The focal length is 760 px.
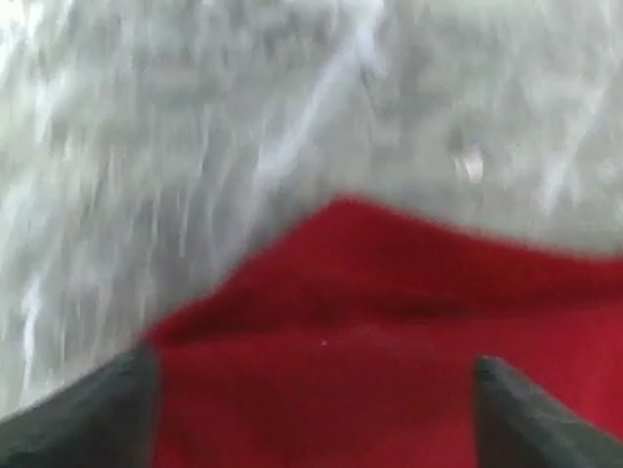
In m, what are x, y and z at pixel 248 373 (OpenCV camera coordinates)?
(-0.015, 0.033, 0.177)

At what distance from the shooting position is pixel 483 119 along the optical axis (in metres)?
0.195

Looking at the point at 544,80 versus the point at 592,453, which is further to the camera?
the point at 544,80

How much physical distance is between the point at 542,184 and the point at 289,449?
0.097 m

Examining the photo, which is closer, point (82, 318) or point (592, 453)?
point (592, 453)

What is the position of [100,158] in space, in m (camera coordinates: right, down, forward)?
(-0.046, -0.016, 0.169)

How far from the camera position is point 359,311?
18.8 centimetres

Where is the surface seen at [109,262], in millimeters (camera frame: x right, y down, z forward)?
(-45, 7, 174)

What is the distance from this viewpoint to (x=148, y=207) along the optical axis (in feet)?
0.572

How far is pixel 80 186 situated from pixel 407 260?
80 mm

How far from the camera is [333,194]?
187 mm

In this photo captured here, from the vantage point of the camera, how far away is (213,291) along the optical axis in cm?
18.2

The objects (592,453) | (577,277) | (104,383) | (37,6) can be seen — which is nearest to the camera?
(592,453)

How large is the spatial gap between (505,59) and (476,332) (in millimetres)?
70

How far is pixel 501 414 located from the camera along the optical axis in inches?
4.64

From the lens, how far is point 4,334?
0.560 feet

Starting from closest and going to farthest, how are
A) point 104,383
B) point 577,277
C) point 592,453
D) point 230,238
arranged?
point 592,453 < point 104,383 < point 230,238 < point 577,277

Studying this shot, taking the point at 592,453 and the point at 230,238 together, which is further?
the point at 230,238

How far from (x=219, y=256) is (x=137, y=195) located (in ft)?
0.077

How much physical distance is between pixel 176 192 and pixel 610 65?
11.9cm

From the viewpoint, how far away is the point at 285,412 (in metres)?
0.178

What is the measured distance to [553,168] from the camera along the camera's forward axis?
0.669 feet
